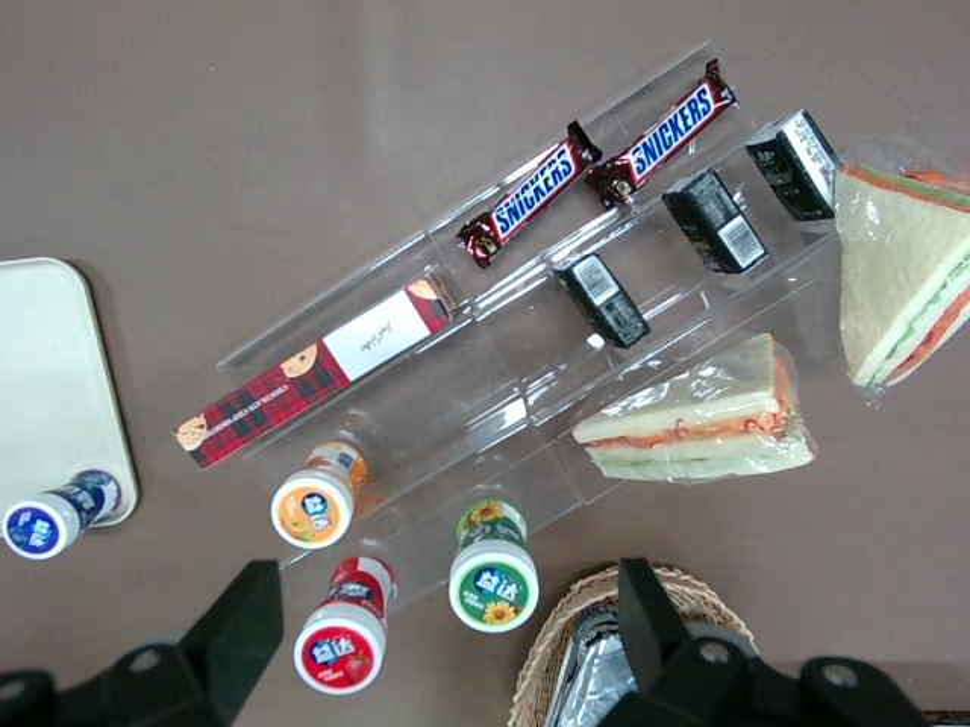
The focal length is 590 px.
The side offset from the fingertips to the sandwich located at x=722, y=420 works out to 5 in right.
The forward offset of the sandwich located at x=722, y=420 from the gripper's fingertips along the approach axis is 7 in.
